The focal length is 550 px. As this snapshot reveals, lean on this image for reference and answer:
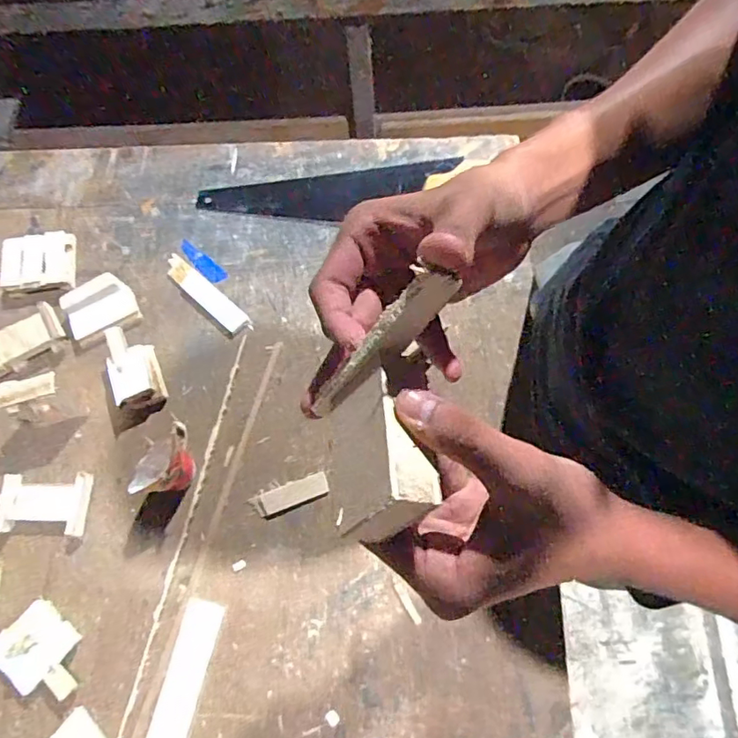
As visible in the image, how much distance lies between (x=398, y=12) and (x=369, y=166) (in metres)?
0.606

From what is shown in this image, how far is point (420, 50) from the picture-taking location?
1247 mm

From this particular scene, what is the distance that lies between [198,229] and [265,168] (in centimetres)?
12.1

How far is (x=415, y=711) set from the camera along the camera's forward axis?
56.0cm

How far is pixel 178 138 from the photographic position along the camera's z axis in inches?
59.14

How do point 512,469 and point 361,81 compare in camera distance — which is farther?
point 361,81

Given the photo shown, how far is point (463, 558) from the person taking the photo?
0.810ft

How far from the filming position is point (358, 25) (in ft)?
3.706

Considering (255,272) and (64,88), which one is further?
(64,88)

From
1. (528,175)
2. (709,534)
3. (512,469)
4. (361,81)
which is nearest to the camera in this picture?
(512,469)

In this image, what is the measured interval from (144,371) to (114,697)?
344mm

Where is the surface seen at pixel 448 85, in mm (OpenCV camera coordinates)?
(201, -713, 1392)

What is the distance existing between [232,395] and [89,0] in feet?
3.077

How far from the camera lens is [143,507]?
62.5 cm

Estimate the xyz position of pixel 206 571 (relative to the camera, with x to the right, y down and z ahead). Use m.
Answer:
(-0.175, 0.218, 0.597)

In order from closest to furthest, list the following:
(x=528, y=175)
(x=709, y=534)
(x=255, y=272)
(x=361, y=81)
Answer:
(x=709, y=534)
(x=528, y=175)
(x=255, y=272)
(x=361, y=81)

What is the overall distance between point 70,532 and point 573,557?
568 millimetres

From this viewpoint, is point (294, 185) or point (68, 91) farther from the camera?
point (68, 91)

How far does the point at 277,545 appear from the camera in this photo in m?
0.607

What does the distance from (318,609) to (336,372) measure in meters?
0.409

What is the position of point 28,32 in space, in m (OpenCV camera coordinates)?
(-0.709, -0.702, 1.151)

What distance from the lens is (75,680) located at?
1.891ft

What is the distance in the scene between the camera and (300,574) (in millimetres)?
599
